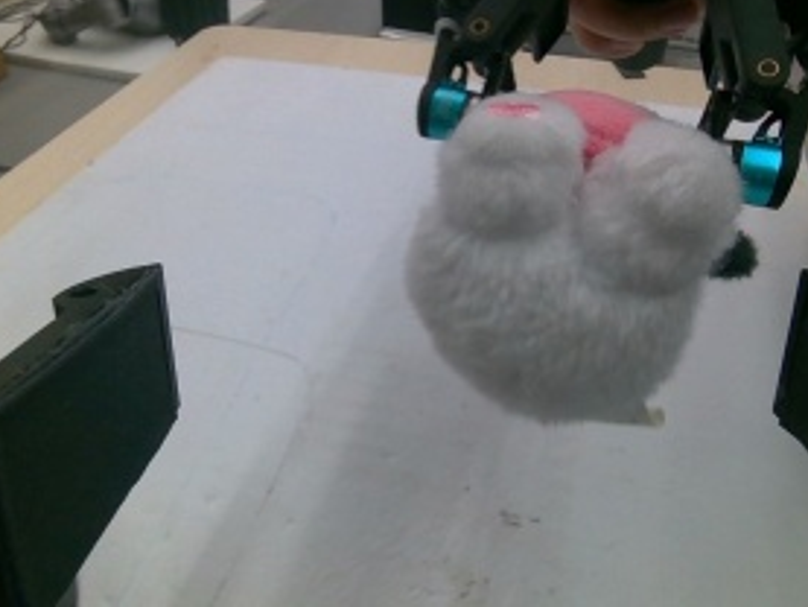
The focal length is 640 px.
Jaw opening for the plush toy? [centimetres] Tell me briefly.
4.4 cm or so.
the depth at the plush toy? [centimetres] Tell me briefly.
About 9.5 cm.
